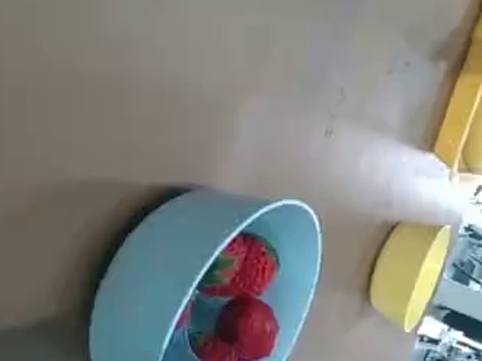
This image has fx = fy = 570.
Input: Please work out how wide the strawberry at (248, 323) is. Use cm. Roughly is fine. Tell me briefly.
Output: Around 3 centimeters, I'd say.
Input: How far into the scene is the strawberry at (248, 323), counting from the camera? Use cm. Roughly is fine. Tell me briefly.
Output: 25 centimeters from the camera.
